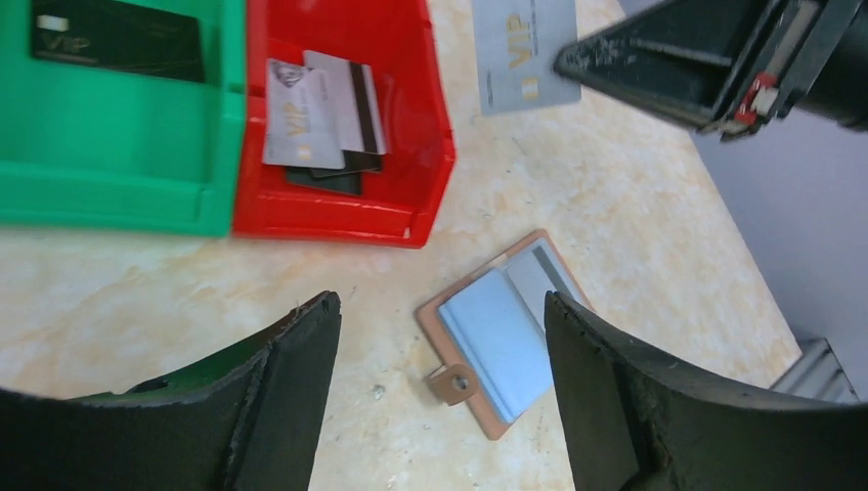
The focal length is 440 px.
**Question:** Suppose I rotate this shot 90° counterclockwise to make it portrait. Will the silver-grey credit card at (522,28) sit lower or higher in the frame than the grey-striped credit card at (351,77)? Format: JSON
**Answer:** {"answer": "higher"}

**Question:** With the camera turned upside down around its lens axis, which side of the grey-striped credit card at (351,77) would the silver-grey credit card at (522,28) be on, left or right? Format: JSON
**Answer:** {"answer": "left"}

